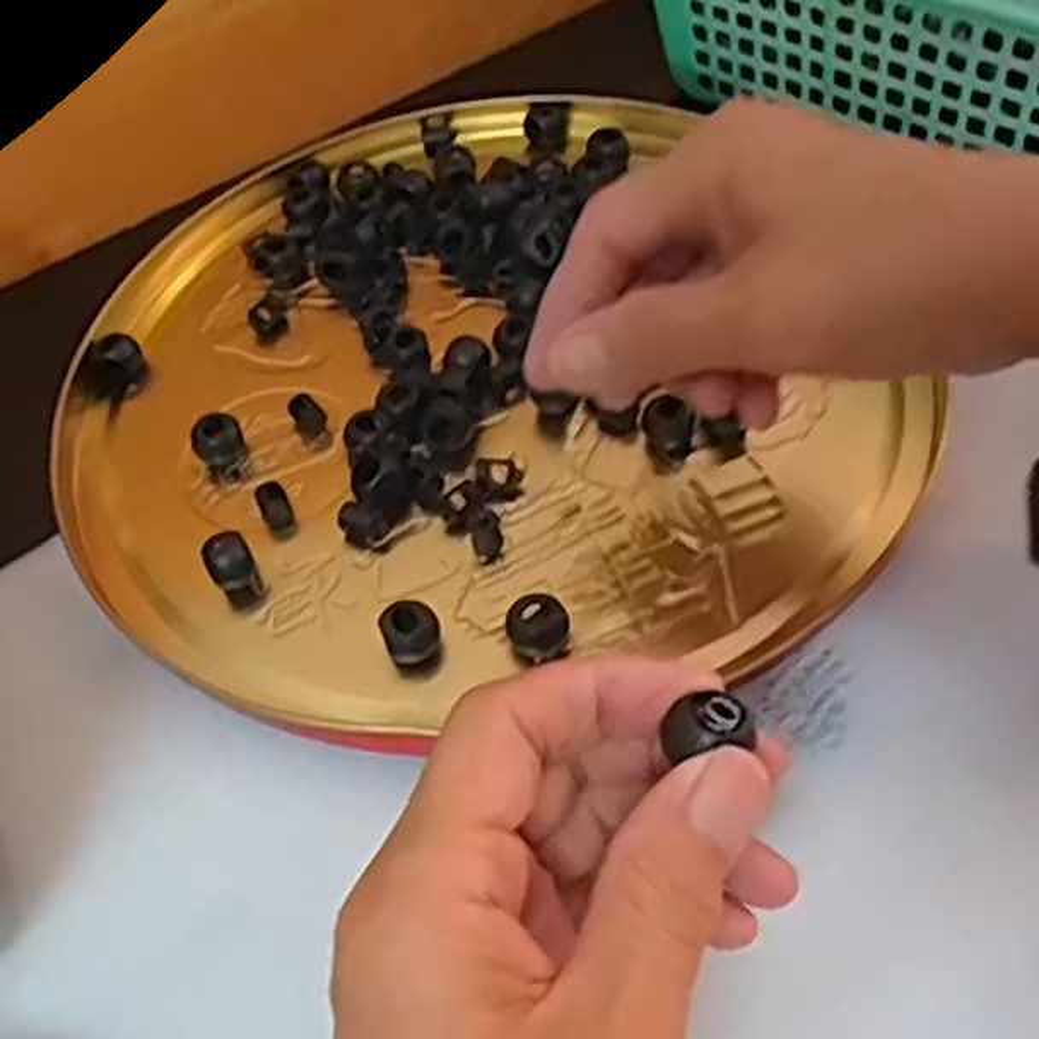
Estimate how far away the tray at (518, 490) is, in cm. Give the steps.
Edge pixels: (56, 423), (947, 423)
Actual size ≈ 31.7 cm
Size in pixels = 947 − 56 = 891 px
Focal length ≈ 1100 px
Distance from the camera = focal length × actual size / size in pixels = 1100 × 31.7 / 891 = 39.1 cm
